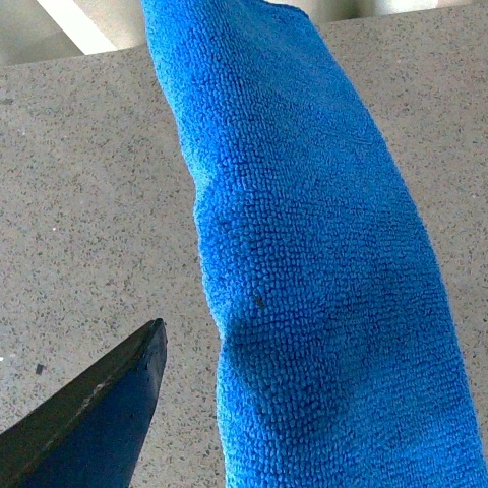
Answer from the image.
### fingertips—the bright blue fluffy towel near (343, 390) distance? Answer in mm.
17 millimeters

